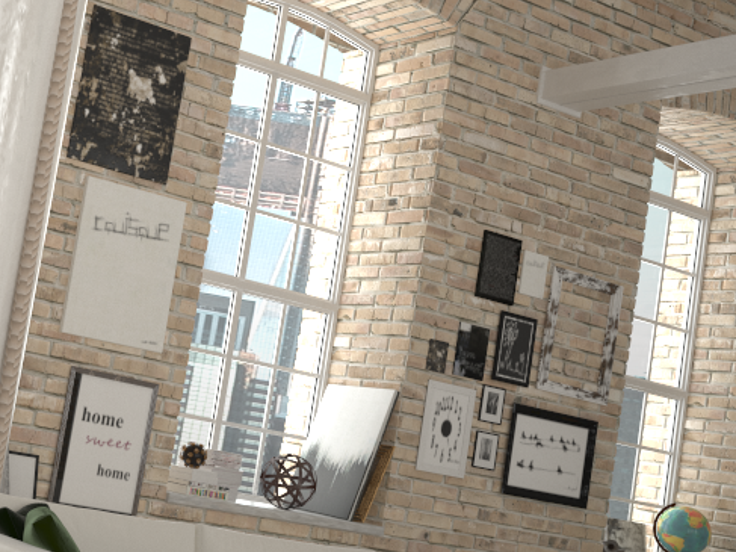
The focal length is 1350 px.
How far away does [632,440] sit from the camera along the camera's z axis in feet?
33.1

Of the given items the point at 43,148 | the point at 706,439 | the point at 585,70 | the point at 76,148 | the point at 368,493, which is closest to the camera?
the point at 43,148

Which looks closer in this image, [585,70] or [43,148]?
[43,148]

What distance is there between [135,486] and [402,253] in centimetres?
225

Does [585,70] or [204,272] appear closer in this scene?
[204,272]

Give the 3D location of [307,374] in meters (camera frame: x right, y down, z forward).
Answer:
(-0.36, 0.59, 8.27)

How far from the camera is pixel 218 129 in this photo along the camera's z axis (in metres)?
7.03

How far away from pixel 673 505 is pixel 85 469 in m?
4.76

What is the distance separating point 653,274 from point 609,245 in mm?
1451

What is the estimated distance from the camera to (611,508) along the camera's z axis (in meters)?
9.96

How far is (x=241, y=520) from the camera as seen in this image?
7091mm

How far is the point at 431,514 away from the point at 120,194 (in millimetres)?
2695

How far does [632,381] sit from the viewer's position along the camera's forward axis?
10.0m

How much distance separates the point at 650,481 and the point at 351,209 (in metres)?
3.25

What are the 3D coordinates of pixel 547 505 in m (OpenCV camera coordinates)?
(1.03, 1.37, 8.54)

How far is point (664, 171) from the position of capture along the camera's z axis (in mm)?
10357

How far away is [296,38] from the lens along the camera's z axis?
826cm

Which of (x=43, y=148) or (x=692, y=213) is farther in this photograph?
(x=692, y=213)

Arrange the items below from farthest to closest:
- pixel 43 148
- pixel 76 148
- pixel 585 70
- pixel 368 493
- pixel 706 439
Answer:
pixel 706 439 > pixel 585 70 > pixel 368 493 > pixel 76 148 > pixel 43 148

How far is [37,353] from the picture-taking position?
633 cm

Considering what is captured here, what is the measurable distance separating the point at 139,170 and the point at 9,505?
2328 millimetres

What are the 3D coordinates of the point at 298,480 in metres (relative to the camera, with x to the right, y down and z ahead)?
(-0.37, 1.09, 7.34)

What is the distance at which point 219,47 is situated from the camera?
23.1 feet
